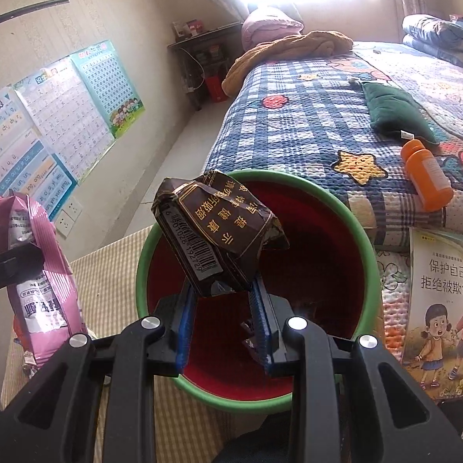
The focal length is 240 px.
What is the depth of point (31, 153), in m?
0.718
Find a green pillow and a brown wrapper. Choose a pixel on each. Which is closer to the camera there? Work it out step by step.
Green pillow: pixel (394, 111), depth ≈ 38.2 cm
Brown wrapper: pixel (216, 227), depth ≈ 9.8 cm
Compare the depths: 9.8 < 38.2
Closer to the camera: brown wrapper
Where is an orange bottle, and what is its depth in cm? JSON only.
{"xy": [422, 169], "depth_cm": 26.1}
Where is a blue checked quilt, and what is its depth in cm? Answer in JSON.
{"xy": [298, 117], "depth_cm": 51.3}
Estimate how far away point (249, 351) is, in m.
0.250
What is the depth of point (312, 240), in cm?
30.0
